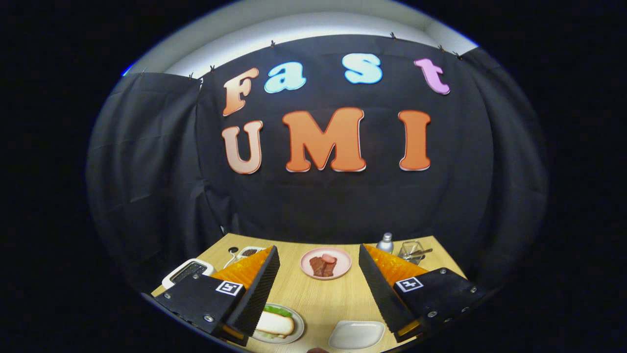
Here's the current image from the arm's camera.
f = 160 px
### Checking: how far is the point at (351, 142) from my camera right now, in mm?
657

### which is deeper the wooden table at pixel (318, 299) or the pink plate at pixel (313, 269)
pink plate

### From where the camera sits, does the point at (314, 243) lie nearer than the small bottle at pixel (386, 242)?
no

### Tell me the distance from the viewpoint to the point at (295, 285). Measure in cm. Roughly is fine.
45

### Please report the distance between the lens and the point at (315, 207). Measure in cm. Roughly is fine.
77

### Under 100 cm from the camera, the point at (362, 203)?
yes

